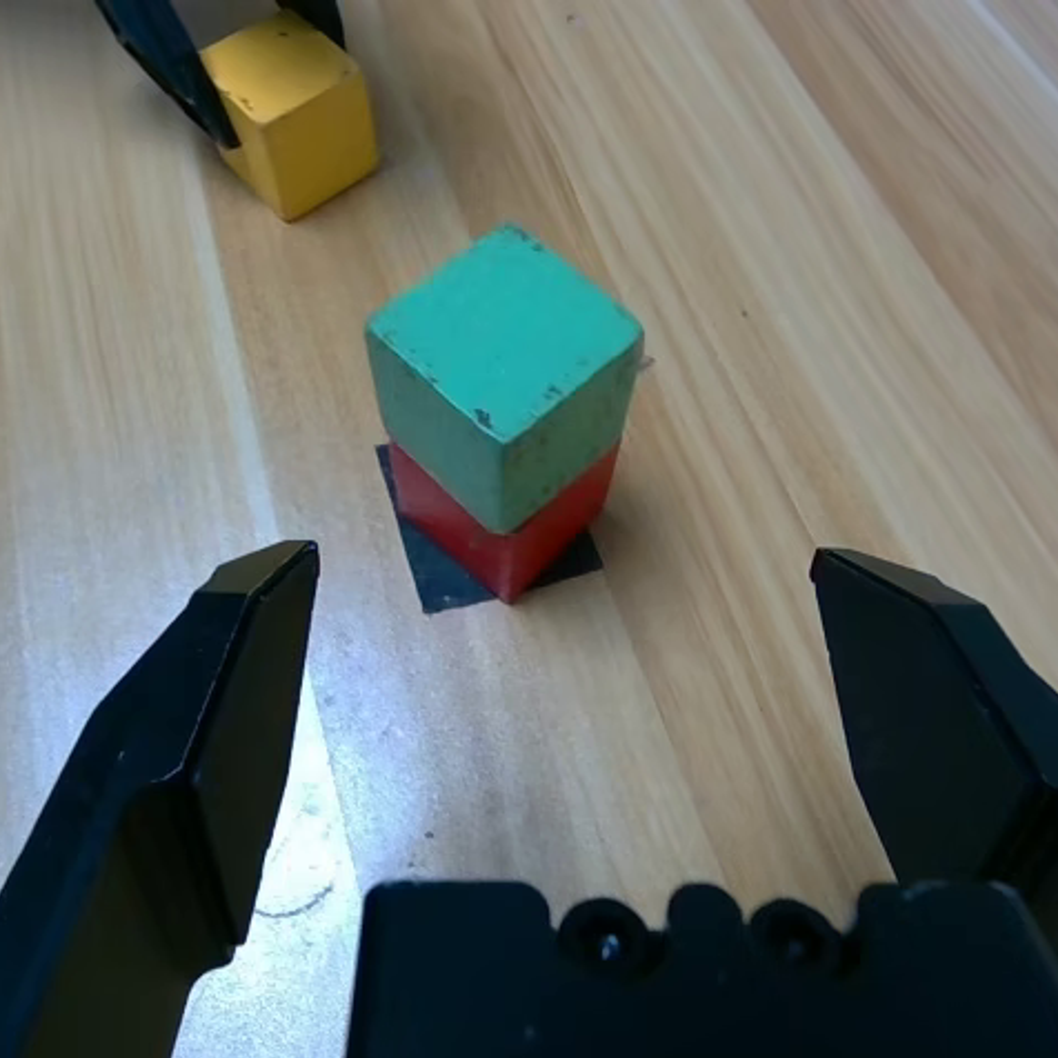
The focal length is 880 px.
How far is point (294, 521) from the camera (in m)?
0.238
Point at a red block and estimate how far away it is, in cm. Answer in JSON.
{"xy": [461, 523], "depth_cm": 21.0}
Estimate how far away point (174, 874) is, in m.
0.084
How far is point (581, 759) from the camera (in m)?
0.208
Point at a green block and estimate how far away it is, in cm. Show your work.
Location: (505, 336)
Edges: (414, 458), (591, 282)
Size in the image = √((591 - 414)² + (458 - 282)²) = 250 px
Actual size ≈ 5.4 cm
Distance from the camera = focal length × actual size / size in the image = 880 × 5.4 / 250 = 19.0 cm
